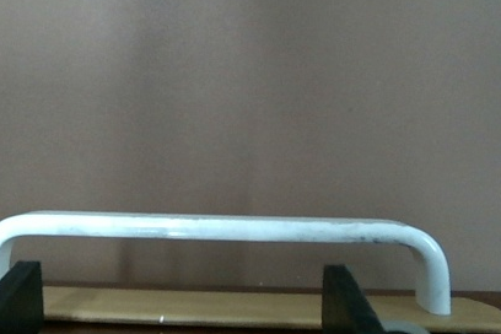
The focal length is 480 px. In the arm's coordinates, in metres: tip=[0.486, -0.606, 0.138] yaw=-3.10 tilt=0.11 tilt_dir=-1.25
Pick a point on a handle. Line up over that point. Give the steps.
Handle: pixel (209, 227)
Going straight down, the gripper lands at: (204, 210)
Gap right in the image ≈ 0.009 m
Gap up in the image ≈ 0.019 m, after correcting for the viewing angle (in raw pixels, the point is below the landing spot)
Image right, in the arm's axes = (cos(yaw), sin(yaw)) = (cos(-3.10), sin(-3.10)) = (-0.999, -0.042)
Image up, in the arm's axes = (-sin(yaw), cos(yaw)) = (0.042, -0.999)
Move = gap right × image right + gap up × image up = 0.009 × (-0.999, -0.042) + 0.019 × (0.042, -0.999) = (-0.008, -0.019) m
Goal = tip + move = (0.486, -0.606) + (-0.008, -0.019) = (0.478, -0.625) m
Length of the move = √((-0.008)² + (-0.019)²) = 0.021 m
Already lined up (within 0.02 m)? 0.021 ≥ 0.02, so no
